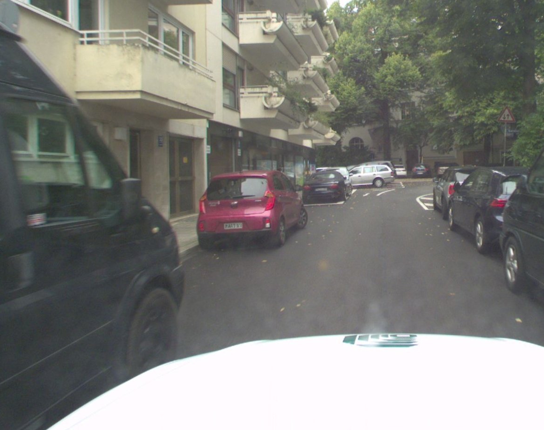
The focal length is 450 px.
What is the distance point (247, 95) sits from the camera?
17.2 m

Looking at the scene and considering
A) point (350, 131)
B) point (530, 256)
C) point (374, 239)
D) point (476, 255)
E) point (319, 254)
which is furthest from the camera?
point (350, 131)

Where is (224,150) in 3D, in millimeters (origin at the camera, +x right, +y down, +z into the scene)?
(-1630, -2288, 16858)

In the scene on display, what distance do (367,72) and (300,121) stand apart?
23856 mm

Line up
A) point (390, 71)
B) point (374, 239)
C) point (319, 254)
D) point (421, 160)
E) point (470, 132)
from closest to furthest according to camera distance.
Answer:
point (319, 254), point (374, 239), point (470, 132), point (390, 71), point (421, 160)

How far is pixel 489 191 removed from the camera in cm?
681

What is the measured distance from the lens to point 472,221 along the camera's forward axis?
7.52 m

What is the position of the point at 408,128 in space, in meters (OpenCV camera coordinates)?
(13.22, -8.17, 42.29)

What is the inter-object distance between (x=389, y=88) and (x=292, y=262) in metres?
35.0

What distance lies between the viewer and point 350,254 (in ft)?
24.6

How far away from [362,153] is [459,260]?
43.9 m

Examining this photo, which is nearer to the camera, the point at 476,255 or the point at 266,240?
the point at 476,255

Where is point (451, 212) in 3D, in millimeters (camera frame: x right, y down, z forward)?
(4036, -1, 9756)

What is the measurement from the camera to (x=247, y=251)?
342 inches

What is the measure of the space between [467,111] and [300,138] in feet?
55.9

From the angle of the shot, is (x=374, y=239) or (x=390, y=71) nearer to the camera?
(x=374, y=239)

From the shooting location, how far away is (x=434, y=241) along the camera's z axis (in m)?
8.30

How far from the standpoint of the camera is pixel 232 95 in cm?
1777

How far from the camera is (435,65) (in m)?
20.4

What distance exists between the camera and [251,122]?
18780mm

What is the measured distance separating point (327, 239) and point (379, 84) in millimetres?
35930

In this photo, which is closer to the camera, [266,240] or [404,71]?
[266,240]

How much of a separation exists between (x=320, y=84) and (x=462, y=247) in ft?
69.3
